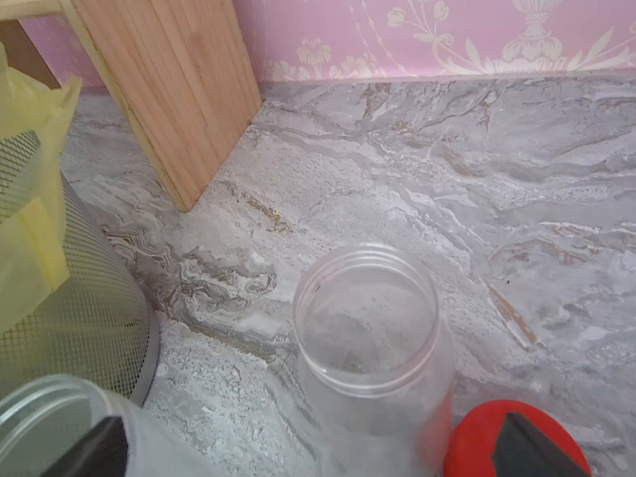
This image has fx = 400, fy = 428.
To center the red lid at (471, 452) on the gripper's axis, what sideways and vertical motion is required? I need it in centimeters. You'd move 8.5 cm to the right and 11.2 cm down.
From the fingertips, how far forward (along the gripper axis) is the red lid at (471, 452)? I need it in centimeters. Roughly 7.3 cm ahead of the tips.
